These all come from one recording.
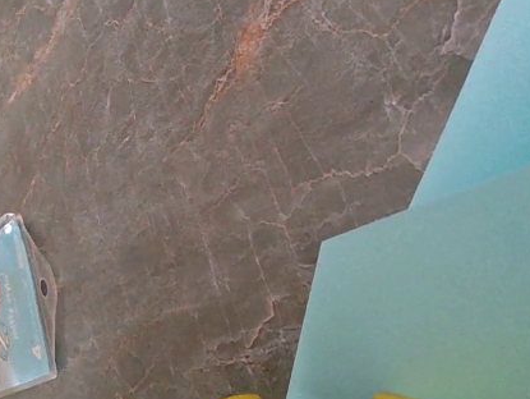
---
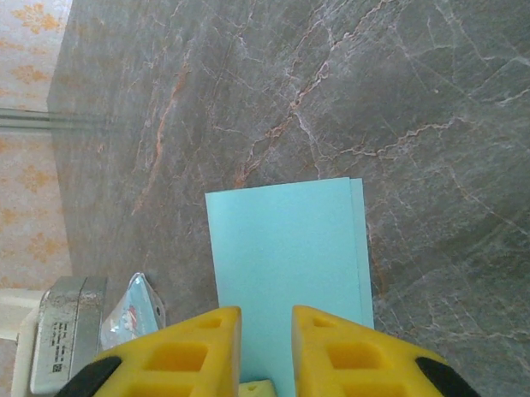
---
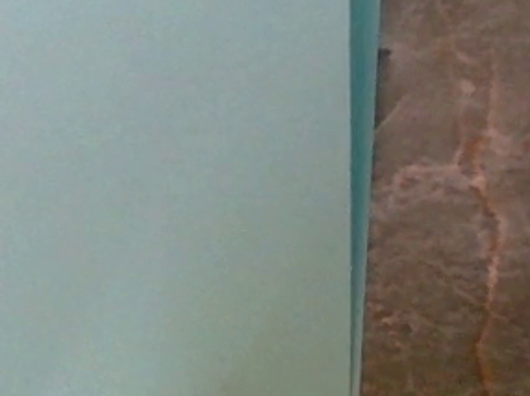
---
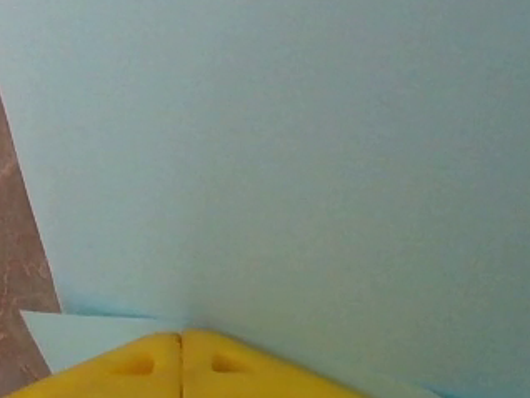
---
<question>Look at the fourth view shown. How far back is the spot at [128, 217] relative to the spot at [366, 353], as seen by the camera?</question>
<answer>By about 2.7 centimeters.</answer>
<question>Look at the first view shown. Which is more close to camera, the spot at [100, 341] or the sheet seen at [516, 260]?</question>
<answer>The closer one is the sheet seen at [516, 260].</answer>
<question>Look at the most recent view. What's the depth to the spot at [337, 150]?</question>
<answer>Close to 6.7 centimeters.</answer>
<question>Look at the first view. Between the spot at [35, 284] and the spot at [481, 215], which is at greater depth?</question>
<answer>Probably the spot at [35, 284].</answer>
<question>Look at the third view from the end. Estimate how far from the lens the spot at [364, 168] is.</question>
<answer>Roughly 13.4 centimeters from the viewpoint.</answer>
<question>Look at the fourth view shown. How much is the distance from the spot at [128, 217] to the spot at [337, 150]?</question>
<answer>About 4.5 centimeters, straight-line.</answer>
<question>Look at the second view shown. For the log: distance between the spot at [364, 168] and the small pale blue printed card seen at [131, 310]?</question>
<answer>Just about 30.8 centimeters.</answer>
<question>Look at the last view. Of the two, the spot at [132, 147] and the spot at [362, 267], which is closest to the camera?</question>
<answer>The closer one is the spot at [362, 267].</answer>
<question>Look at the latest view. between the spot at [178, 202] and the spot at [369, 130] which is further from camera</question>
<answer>The spot at [178, 202], by depth.</answer>
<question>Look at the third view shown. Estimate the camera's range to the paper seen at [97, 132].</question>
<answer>I'd say 8.8 centimeters.</answer>
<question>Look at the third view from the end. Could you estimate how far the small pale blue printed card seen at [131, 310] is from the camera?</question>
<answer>The small pale blue printed card seen at [131, 310] sits about 34.9 centimeters away.</answer>
